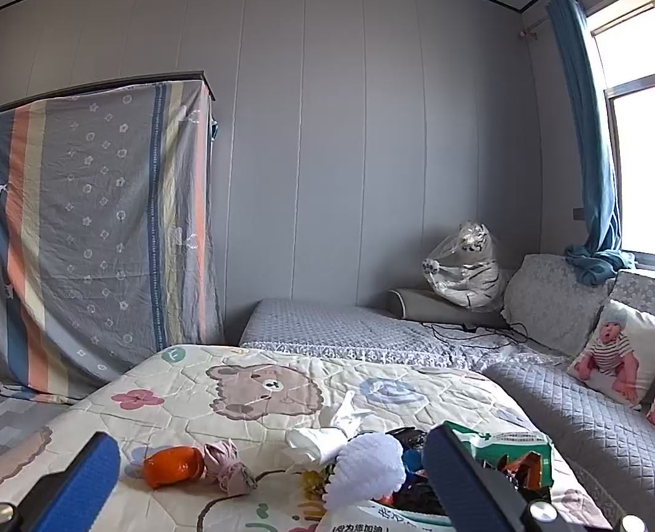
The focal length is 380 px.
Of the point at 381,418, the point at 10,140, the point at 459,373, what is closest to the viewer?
the point at 381,418

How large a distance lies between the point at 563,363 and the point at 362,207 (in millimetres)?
1429

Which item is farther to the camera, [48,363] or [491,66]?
[491,66]

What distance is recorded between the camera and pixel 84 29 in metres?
1.951

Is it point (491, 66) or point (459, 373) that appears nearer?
point (459, 373)

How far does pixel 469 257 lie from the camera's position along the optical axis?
83.06 inches

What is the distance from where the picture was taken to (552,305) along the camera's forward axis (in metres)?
1.771

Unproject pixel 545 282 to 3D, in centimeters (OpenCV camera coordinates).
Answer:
(125.4, 4.2, 191.0)

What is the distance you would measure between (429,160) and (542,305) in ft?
3.672

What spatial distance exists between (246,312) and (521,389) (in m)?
1.606

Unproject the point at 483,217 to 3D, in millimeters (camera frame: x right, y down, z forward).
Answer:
(1060, -352, 2399)

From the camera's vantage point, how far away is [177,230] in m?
1.634

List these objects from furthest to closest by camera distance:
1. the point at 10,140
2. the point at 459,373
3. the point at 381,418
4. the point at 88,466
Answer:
the point at 10,140
the point at 459,373
the point at 381,418
the point at 88,466

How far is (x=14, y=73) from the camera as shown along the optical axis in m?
1.869

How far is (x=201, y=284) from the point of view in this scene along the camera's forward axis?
1.714 metres

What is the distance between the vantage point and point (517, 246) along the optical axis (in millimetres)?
2445

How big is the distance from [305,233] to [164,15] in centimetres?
185.9

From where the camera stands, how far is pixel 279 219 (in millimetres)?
2222

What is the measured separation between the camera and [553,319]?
1.736m

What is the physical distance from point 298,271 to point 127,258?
1008 mm

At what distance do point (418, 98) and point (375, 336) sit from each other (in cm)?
163.6

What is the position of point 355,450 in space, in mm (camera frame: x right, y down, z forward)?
(28, 156, 297)

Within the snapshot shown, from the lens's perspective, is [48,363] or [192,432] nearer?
[192,432]
